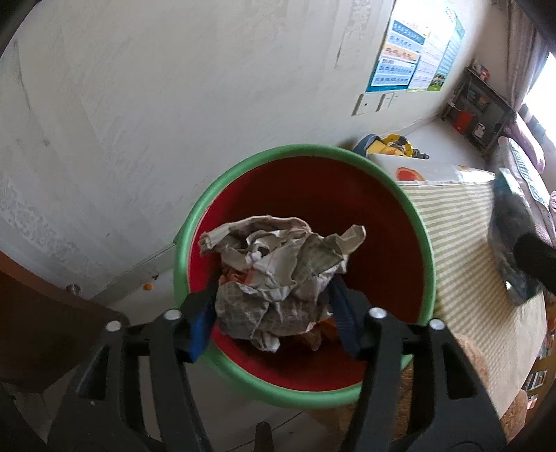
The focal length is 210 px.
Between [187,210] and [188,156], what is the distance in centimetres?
16.1

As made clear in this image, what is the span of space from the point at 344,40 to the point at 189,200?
1.753ft

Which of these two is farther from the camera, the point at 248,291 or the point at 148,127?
the point at 148,127

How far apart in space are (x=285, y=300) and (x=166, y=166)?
1.214ft

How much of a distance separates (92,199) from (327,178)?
1.301 ft

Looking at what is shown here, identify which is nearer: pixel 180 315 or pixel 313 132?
pixel 180 315

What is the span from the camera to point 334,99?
0.51 meters

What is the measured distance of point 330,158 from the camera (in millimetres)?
227

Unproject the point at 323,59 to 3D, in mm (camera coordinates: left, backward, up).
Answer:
(-104, -374, 356)

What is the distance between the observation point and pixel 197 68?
0.824 ft

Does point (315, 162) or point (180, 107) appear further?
point (180, 107)

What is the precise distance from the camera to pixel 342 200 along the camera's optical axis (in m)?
0.26

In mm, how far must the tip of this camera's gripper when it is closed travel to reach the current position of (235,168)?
120

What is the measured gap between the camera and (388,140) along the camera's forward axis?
2.527 ft

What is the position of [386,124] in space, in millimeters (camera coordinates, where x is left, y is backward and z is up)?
(-537, -873, 460)

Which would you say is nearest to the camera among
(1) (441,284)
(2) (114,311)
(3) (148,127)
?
(1) (441,284)

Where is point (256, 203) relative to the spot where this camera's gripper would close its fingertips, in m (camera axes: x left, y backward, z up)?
(0.024, -0.125, 0.053)

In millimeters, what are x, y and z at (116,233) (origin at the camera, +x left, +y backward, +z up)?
(355, -377, -32)

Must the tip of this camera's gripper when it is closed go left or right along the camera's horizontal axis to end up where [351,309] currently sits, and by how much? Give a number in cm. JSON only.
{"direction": "right", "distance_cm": 3.0}

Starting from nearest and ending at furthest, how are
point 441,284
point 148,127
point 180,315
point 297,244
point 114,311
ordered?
point 180,315, point 297,244, point 441,284, point 148,127, point 114,311

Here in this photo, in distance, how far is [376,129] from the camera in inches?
33.22

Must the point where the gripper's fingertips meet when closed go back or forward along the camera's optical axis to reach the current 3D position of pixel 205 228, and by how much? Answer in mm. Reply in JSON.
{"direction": "forward", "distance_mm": 62}

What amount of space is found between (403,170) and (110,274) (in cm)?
71.1

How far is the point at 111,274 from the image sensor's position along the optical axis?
446mm

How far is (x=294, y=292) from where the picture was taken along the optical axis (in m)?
0.09

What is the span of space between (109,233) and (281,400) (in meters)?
0.46

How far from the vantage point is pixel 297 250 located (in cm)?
9.2
